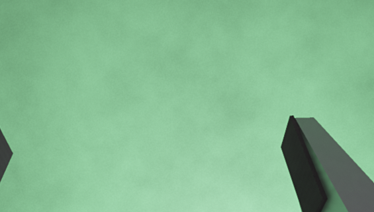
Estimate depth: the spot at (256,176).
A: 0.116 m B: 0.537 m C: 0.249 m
C

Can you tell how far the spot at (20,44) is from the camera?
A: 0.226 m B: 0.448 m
A

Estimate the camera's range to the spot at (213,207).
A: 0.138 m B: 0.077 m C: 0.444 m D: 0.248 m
D

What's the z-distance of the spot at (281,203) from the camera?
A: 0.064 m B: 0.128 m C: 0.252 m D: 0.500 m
C

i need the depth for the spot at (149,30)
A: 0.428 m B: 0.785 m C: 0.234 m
C

